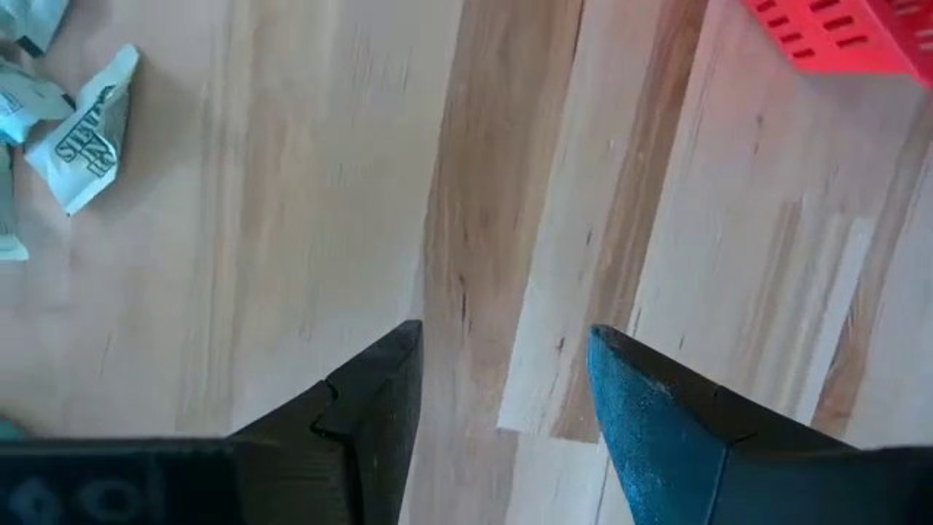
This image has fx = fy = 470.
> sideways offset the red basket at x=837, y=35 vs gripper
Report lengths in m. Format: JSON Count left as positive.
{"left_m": -0.100}
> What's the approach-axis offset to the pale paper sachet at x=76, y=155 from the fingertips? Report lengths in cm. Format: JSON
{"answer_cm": 8.0}
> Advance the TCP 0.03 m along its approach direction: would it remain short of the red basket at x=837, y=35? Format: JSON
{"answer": true}
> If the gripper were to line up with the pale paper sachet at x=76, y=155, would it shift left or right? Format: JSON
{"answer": "left"}
